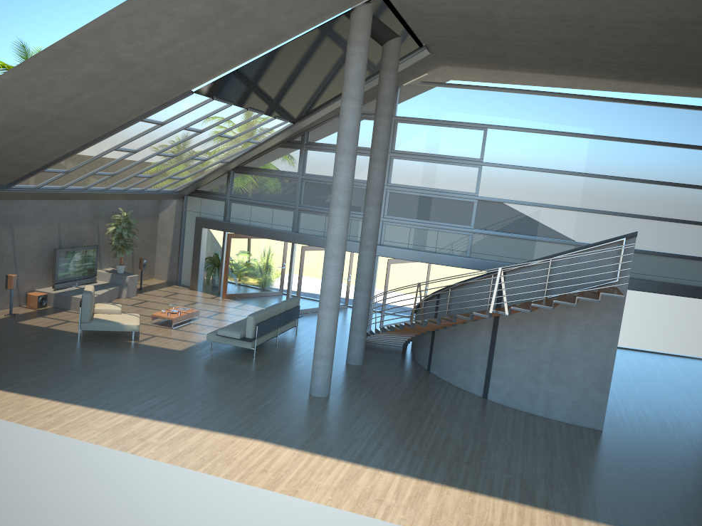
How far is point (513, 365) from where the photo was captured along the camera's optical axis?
474 inches

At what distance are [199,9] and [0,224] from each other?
862cm

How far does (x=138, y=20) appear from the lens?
8.45m

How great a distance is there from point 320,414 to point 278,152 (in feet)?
31.7

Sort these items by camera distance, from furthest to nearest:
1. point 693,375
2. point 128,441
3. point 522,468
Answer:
point 693,375
point 522,468
point 128,441

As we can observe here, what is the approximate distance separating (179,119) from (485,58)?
7.17 m

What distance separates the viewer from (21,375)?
35.7 feet

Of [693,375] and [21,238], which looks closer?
[21,238]

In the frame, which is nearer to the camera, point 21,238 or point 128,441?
point 128,441

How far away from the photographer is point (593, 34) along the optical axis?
38.4ft

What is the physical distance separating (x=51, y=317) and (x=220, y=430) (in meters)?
7.32

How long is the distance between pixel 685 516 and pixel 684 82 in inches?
419

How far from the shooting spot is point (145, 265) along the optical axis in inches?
734

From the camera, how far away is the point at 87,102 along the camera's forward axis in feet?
34.2

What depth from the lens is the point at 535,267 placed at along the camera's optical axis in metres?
11.7

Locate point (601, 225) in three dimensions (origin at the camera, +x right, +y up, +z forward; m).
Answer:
(6.47, 0.95, 16.30)

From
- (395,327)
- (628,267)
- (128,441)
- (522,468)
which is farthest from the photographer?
(395,327)

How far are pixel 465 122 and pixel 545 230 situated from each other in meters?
3.50

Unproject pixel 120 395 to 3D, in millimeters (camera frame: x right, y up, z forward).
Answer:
(-3834, -2205, 10505)

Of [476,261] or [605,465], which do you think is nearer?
[605,465]

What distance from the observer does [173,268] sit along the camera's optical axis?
2036cm

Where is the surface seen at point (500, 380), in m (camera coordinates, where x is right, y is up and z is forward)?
(2.89, -2.28, 12.24)

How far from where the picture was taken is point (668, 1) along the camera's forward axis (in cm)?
942
